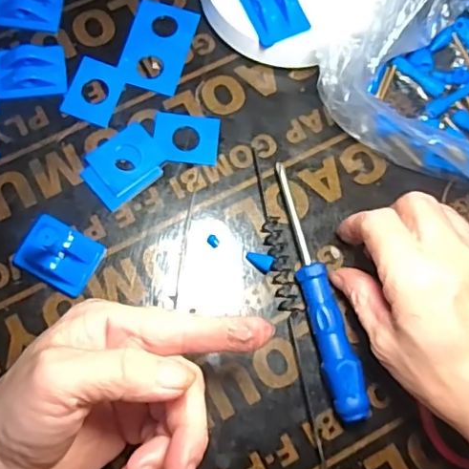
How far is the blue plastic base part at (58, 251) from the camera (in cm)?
32.8
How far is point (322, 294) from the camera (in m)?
0.321
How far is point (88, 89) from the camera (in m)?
0.358
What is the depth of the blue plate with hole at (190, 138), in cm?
35.6
